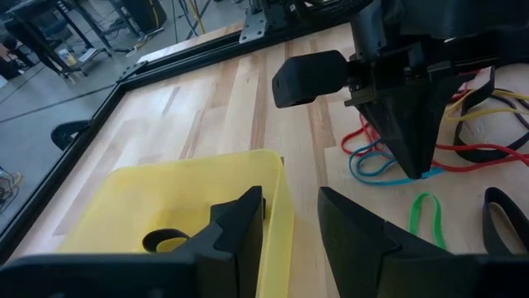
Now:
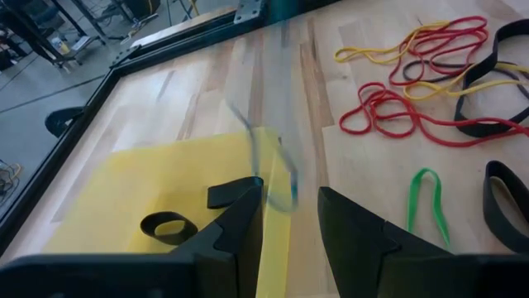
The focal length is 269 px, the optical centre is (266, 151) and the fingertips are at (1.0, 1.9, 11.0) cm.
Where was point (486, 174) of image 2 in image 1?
[485, 199]
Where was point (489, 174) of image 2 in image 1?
[488, 200]
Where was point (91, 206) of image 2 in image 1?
[95, 222]
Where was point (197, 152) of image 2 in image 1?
[202, 171]
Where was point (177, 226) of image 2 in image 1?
[178, 243]
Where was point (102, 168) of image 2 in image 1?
[107, 182]
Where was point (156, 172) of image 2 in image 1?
[160, 189]
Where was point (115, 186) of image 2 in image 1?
[119, 202]
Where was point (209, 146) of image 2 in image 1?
[213, 164]
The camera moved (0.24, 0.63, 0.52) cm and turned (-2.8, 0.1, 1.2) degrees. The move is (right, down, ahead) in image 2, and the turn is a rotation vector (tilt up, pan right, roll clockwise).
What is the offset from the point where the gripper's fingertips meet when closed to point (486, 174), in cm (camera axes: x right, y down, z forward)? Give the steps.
Same point in image 1: (485, 199)
Lens distortion: small
Without the rotation = (485, 199) rotated by (2.8, -0.1, -1.2) degrees = (483, 181)
Shift in y = 181 − 174 = 7 px, too small to triangulate
Estimated depth ≈ 17.9 cm
Right of the camera ≈ 14.9 cm
Down from the camera ≈ 1.5 cm
From the fingertips = (right, down, depth) − fingertips = (14.9, 1.5, 17.9) − (1.0, 1.9, 11.0) = (13.9, -0.4, 6.9) cm
Is that point where the fingertips would close? no
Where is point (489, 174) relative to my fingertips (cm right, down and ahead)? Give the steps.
Same point in image 1: (488, 200)
Lens distortion: small
Without the rotation = (488, 200) rotated by (2.8, -0.1, -1.2) degrees = (486, 182)
Shift in y = 182 − 174 = 8 px, too small to triangulate
Estimated depth ≈ 18.3 cm
Right of the camera ≈ 15.4 cm
Down from the camera ≈ 1.6 cm
From the fingertips = (right, down, depth) − fingertips = (15.4, 1.6, 18.3) − (1.0, 1.9, 11.0) = (14.4, -0.3, 7.3) cm
Is that point where the fingertips would close? no
